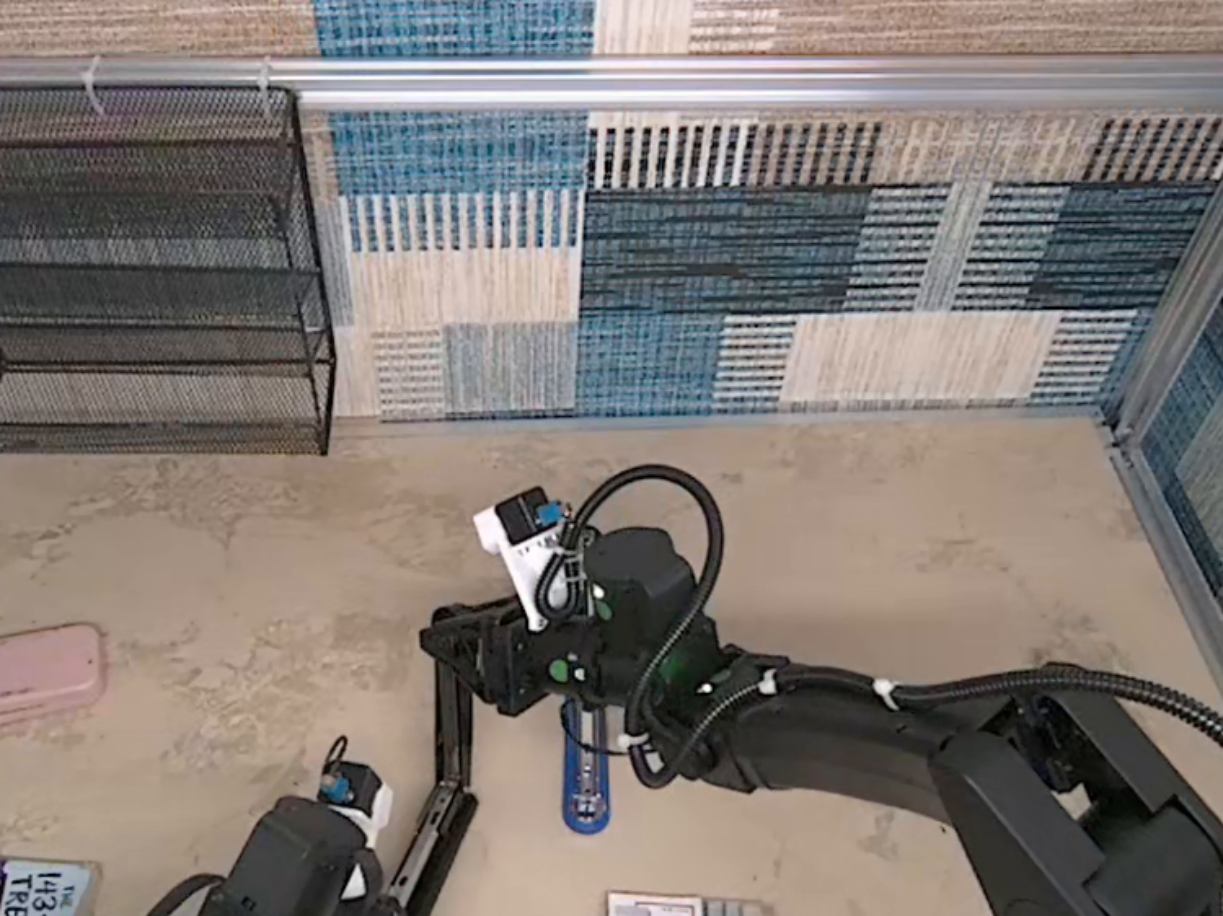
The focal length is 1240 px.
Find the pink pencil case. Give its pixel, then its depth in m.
(56, 667), 1.030 m
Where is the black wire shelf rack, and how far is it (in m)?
(87, 271), 1.133 m
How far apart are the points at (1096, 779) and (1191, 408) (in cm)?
75.9
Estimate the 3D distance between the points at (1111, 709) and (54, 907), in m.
0.710
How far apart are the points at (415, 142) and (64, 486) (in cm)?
47.6
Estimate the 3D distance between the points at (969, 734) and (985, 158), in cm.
69.3
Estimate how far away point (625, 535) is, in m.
0.792
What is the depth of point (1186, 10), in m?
0.969
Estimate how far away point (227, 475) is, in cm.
120.6
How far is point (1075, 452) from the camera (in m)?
1.248
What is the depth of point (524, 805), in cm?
97.1
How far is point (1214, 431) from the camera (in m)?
1.166
